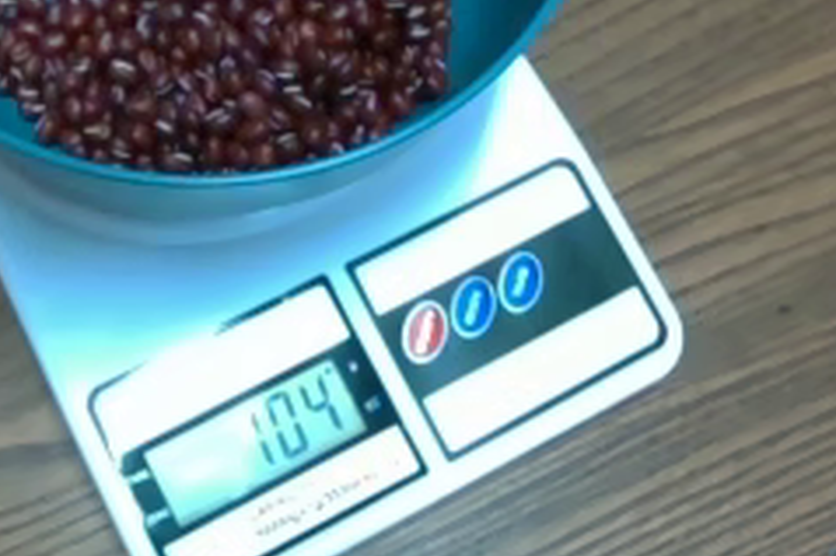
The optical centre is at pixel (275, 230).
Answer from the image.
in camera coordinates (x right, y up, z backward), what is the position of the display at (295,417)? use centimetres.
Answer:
0.6, -4.7, -28.6
